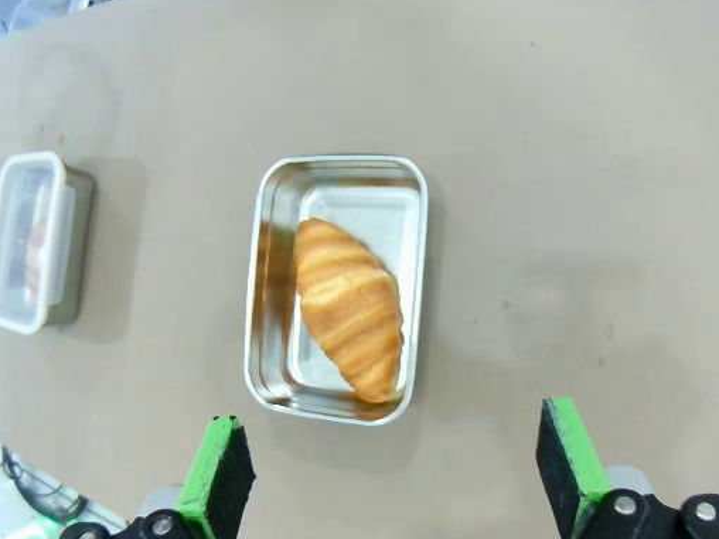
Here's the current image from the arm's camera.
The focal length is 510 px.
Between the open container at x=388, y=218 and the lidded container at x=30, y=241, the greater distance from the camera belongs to the lidded container.
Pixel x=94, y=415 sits 48.7 centimeters from the camera.
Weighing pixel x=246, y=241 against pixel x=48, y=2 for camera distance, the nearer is pixel x=246, y=241.
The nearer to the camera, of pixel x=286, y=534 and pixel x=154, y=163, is pixel x=286, y=534.
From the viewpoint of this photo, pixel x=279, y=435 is 41.2 centimeters away.
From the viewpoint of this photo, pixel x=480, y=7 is 38.0 centimeters away.
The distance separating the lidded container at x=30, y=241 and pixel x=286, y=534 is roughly 44.7 centimeters.
